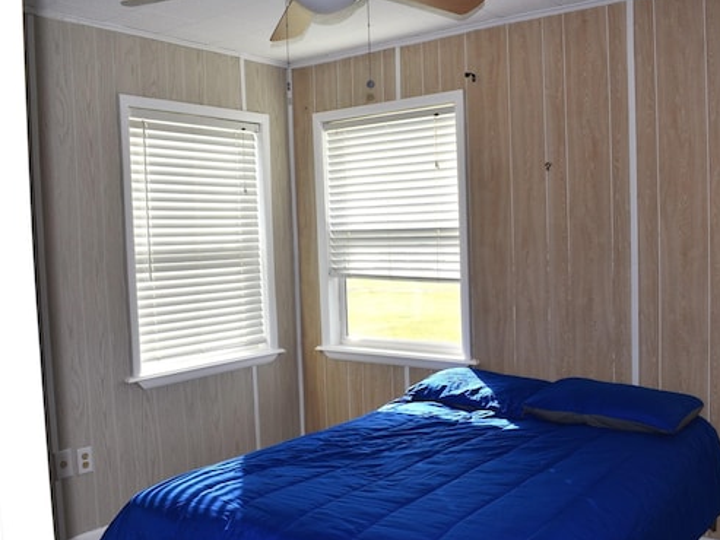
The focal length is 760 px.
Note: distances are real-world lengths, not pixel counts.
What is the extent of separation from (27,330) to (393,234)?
12.9ft

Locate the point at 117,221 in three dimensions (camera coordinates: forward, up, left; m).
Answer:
(3.78, 0.24, 1.20)

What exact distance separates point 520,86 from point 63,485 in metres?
2.93

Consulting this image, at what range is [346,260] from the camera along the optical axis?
458cm

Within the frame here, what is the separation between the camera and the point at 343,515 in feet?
7.48

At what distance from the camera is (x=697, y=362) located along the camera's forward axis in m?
3.33

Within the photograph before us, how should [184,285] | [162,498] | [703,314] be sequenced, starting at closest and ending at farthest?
[162,498] < [703,314] < [184,285]

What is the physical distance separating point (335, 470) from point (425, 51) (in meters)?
2.41

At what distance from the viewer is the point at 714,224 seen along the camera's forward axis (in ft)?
10.7

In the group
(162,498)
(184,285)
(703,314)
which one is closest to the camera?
(162,498)

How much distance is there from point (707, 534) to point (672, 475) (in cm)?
89

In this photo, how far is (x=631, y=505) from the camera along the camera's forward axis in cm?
242

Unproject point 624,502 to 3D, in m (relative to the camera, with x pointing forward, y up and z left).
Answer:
(2.41, -0.74, -0.84)

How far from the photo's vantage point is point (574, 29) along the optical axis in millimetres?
3625

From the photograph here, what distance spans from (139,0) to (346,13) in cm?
97

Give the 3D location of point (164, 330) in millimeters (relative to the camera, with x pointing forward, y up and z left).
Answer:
(4008, -319, 1028)

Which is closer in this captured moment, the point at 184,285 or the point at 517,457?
the point at 517,457

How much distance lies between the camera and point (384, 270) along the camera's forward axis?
443 cm

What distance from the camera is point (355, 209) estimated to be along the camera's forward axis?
4.51 meters

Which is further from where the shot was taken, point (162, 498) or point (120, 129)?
point (120, 129)

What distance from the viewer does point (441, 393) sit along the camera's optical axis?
360 centimetres

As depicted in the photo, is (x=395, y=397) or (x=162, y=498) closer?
(x=162, y=498)

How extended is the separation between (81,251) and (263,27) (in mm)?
1434
